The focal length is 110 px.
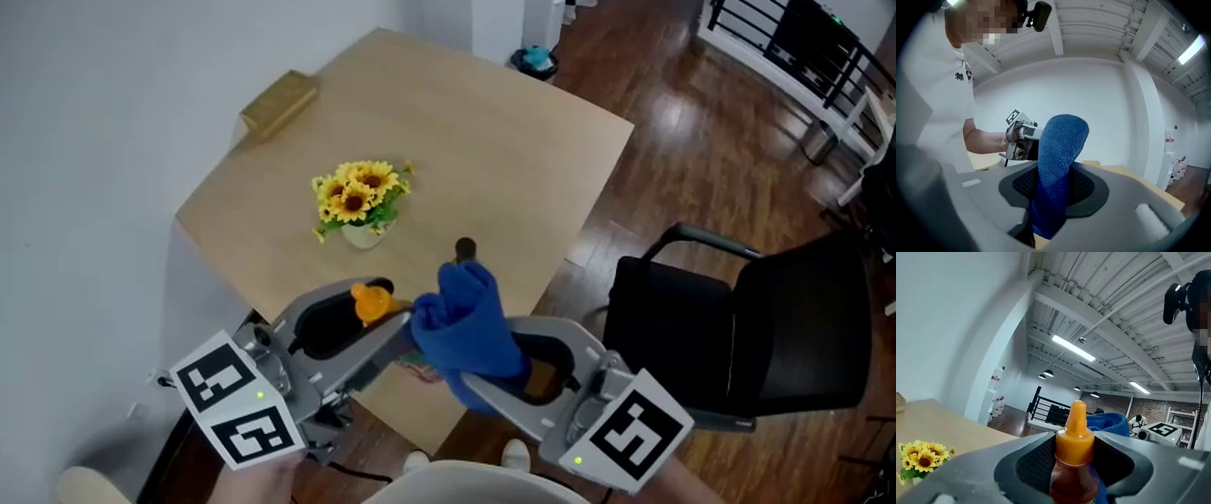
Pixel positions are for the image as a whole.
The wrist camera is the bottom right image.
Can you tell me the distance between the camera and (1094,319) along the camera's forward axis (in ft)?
5.507

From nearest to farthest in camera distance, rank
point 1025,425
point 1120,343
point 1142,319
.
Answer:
point 1142,319, point 1120,343, point 1025,425

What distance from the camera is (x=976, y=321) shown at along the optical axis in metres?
0.971

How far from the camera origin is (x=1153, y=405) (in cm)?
303.6

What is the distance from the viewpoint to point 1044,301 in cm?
162.2

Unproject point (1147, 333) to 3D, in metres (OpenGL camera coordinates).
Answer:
(1.856, 0.908, -1.518)

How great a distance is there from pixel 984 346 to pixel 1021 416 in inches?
122.70

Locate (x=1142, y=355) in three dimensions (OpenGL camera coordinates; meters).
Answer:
(2.101, 0.549, -1.947)

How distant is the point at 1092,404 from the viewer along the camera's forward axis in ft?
15.538

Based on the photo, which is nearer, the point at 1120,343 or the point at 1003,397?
the point at 1120,343

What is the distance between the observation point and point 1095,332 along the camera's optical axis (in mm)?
1840

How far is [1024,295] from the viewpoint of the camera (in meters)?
1.264

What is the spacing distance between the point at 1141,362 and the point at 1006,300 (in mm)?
2900

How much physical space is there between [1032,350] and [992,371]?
126.76 inches

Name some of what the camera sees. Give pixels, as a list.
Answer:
- small sauce bottle (1073, 483)

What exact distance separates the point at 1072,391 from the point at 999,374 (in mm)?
3518

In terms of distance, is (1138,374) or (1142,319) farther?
(1138,374)

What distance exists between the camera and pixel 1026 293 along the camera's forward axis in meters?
1.258
